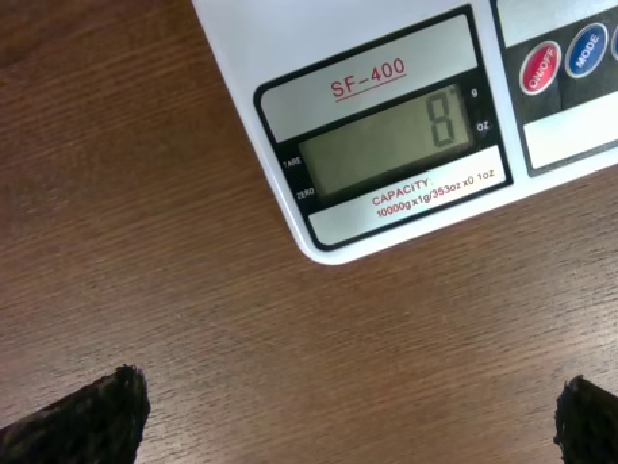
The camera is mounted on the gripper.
To slide the scale at pixel x=430, y=107 toward the centre of the photo, which side of it should you push on, right or left?
Answer:
right
Moving sideways at a steady speed, the scale at pixel x=430, y=107 would exit the picture slowest by heading which way, right or left?
Answer:
left
If the red button at pixel x=541, y=65 were shoved to the left across the picture, would it head toward the middle or the edge?
Answer:
the middle
